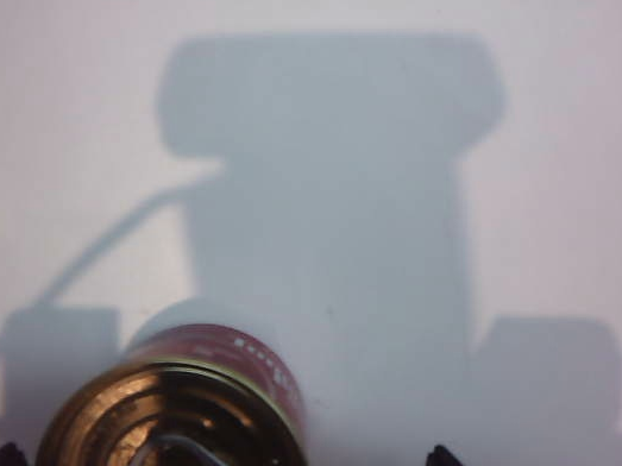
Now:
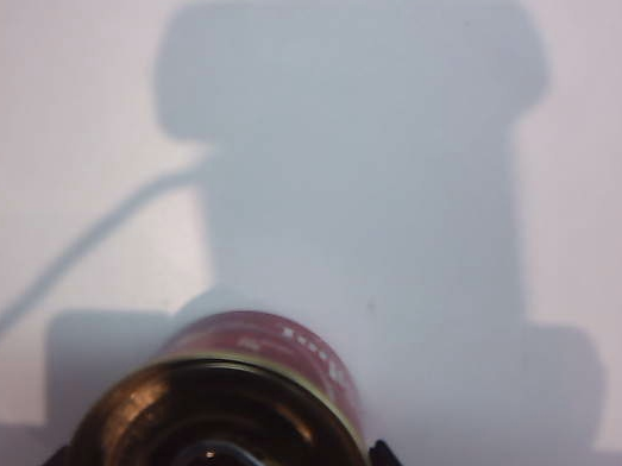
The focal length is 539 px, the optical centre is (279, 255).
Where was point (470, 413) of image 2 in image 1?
[409, 415]
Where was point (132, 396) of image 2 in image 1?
[99, 396]
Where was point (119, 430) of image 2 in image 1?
[86, 427]
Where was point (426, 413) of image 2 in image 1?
[370, 416]
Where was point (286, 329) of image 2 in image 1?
[237, 340]
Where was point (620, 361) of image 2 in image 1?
[538, 366]
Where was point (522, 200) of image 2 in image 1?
[447, 225]
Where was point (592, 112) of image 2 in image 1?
[503, 149]
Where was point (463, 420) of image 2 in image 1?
[403, 422]
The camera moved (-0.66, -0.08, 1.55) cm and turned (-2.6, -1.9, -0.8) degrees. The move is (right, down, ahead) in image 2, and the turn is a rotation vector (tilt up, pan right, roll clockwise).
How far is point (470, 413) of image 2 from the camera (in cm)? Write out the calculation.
Same point in image 1: (409, 415)
Lens distortion: small
With the camera's turn undone = (409, 415) rotated by (2.6, 1.9, 0.8) degrees = (424, 392)
Disparity in x = 424 - 470 = -46 px
Pixels from centre = 424 - 279 = 145 px
Depth = (focal length * move right - pixels from centre * move ahead) / disparity = (539 * (-0.66) - 145 * 1.55) / (-46) = (-355.74 - 224.75) / (-46) = -580.49 / (-46) = 12.6 cm
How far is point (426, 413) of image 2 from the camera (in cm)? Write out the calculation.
Same point in image 1: (370, 416)
Lens distortion: small
With the camera's turn undone = (370, 416) rotated by (2.6, 1.9, 0.8) degrees = (385, 392)
Disparity in x = 385 - 426 = -41 px
Pixels from centre = 385 - 279 = 106 px
Depth = (focal length * move right - pixels from centre * move ahead) / disparity = (539 * (-0.66) - 106 * 1.55) / (-41) = (-355.74 - 164.3) / (-41) = -520.04 / (-41) = 12.7 cm
